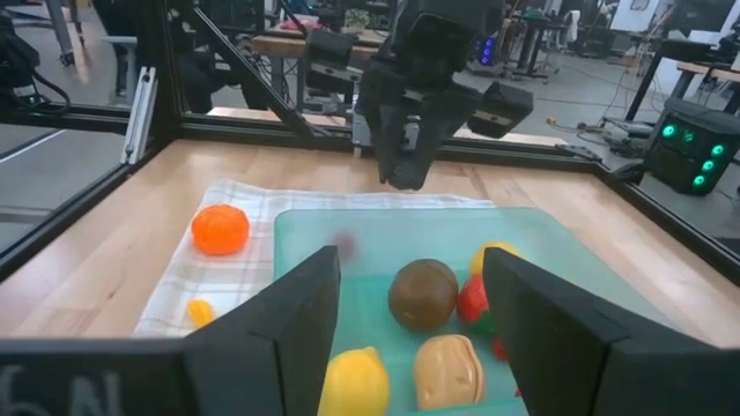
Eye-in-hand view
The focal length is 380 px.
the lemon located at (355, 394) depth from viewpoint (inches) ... 8.1
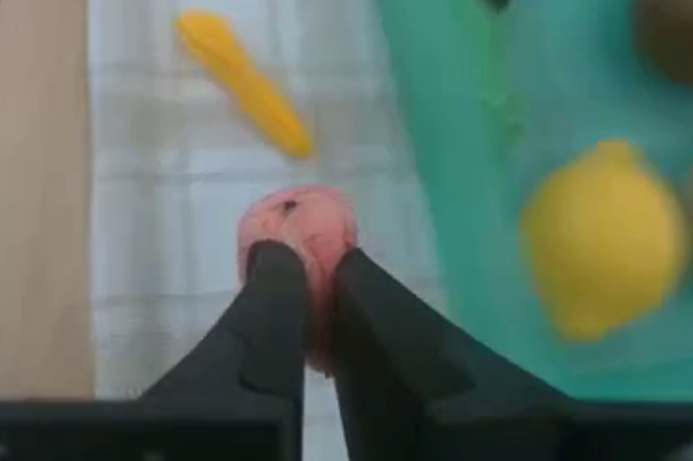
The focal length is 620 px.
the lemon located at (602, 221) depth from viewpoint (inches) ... 6.5
